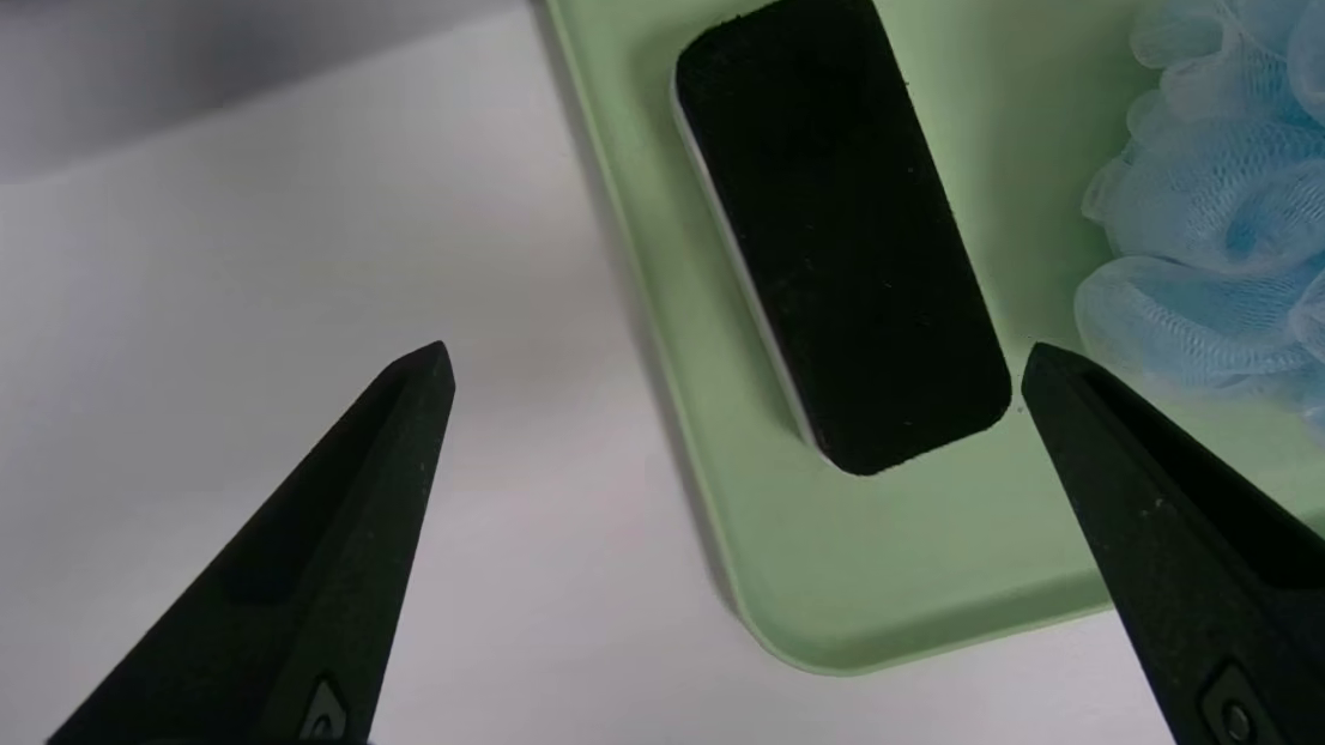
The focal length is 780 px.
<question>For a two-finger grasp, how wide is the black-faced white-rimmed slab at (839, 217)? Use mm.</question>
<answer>56 millimetres</answer>
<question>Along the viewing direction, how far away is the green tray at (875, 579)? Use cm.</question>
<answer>25.0 centimetres</answer>
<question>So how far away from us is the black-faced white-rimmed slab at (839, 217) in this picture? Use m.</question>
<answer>0.201 metres</answer>
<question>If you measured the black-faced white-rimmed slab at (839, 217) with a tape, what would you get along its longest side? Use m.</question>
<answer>0.123 metres</answer>
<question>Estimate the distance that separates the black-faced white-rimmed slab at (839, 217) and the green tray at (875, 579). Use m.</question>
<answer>0.119 metres</answer>
